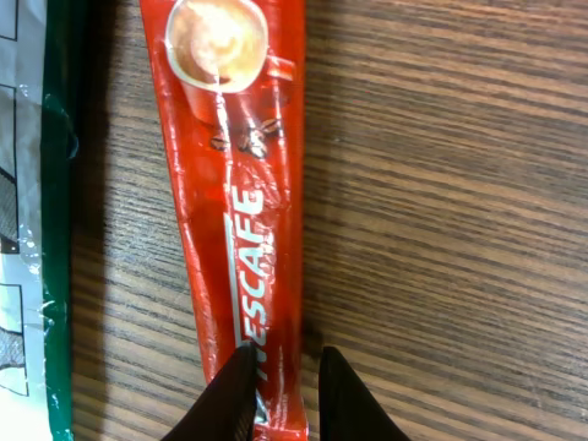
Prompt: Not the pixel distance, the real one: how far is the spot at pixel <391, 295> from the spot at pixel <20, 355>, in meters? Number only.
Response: 0.099

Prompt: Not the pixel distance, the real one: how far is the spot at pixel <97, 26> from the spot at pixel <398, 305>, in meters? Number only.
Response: 0.091

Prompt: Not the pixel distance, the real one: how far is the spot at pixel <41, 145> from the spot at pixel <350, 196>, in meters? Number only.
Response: 0.067

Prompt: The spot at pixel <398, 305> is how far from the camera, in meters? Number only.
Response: 0.091

